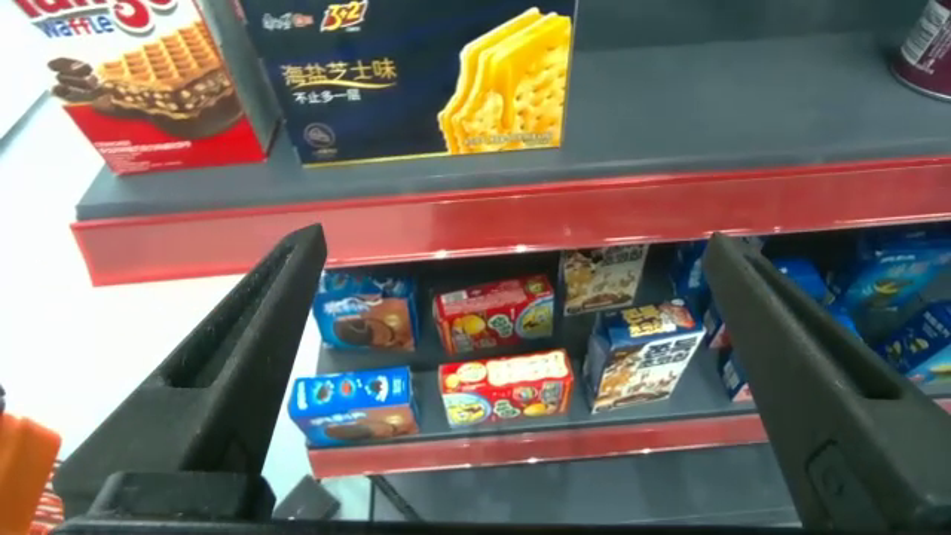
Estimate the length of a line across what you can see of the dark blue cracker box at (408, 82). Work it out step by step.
True size: about 15.6 cm
Edges: (271, 82), (565, 82)
Apparent size = 565 - 271 = 294 px
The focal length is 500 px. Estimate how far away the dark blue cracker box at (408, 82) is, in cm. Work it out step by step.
Distance = focal length * true size / apparent size = 500 * 15.6 / 294 = 26.5 cm
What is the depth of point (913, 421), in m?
0.073
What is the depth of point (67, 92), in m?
0.269
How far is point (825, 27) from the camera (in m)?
0.399
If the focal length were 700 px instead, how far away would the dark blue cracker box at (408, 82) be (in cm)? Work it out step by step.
Distance = focal length * true size / apparent size = 700 * 15.6 / 294 = 37.1 cm
